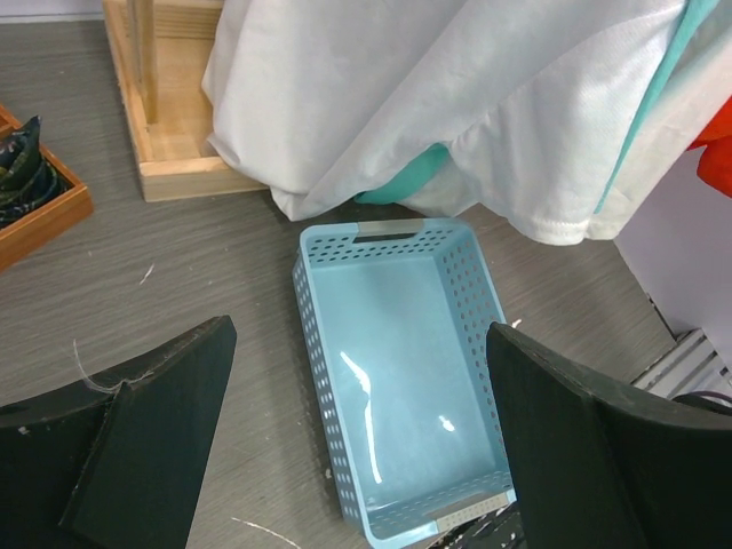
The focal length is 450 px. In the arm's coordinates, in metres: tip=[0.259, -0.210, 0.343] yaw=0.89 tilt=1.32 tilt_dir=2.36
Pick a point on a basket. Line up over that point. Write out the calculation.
Basket: at (397, 300)
Spot straight below the gripper: (241, 424)
Offset right in the image: about 0.167 m
Offset up in the image: about 0.150 m
Image right, in the arm's axes = (cos(yaw), sin(yaw)) = (cos(0.89), sin(0.89)) = (0.629, 0.777)
Image up, in the arm's axes = (-sin(yaw), cos(yaw)) = (-0.777, 0.629)
Move = offset right * image right + offset up * image up = 0.167 * (0.629, 0.777) + 0.150 * (-0.777, 0.629) = (-0.012, 0.224) m
New position = tip + move = (0.259, -0.210) + (-0.012, 0.224) = (0.247, 0.014) m
Length of the move = sqrt((-0.012)^2 + 0.224^2) = 0.224 m
Lined up already (within 0.02 m)? 0.224 >= 0.02, so no
